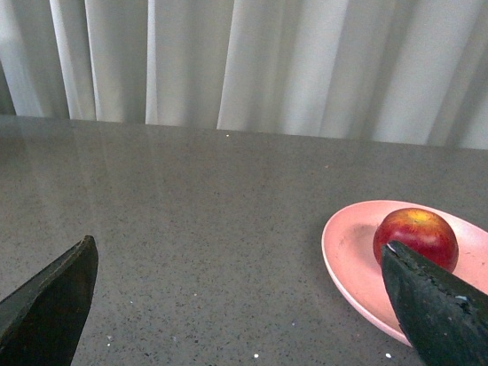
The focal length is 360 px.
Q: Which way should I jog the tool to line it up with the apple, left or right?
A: right
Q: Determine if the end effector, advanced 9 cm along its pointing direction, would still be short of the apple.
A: Yes
